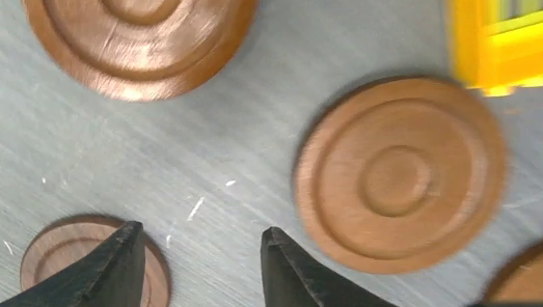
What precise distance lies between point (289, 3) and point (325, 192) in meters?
0.097

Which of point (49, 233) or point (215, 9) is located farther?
point (49, 233)

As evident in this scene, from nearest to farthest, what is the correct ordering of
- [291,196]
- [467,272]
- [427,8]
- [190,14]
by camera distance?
[190,14], [427,8], [291,196], [467,272]

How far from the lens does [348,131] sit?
23.4 cm

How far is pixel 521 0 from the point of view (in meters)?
0.230

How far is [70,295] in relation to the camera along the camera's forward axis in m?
0.081

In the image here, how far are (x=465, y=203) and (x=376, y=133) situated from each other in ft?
0.213

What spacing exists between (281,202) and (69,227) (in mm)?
120

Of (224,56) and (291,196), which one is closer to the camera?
(224,56)

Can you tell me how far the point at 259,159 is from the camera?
0.243 meters

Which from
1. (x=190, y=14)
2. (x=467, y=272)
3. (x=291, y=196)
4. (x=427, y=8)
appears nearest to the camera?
(x=190, y=14)

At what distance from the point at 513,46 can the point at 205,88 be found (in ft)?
0.489

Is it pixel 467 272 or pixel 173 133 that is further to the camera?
pixel 467 272

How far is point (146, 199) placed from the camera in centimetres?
24.3

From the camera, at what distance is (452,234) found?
0.845 ft

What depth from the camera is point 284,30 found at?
224 mm

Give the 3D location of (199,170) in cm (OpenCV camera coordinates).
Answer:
(-3.9, 0.9, 24.1)

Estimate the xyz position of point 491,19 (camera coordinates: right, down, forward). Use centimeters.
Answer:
(10.3, -6.3, 23.1)

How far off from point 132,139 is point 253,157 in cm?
6.5

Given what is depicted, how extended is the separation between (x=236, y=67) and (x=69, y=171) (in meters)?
0.106

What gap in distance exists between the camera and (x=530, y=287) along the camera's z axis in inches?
10.83

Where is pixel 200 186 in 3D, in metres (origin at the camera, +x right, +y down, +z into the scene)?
(-0.039, 0.018, 0.244)

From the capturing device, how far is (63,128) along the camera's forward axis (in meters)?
0.225
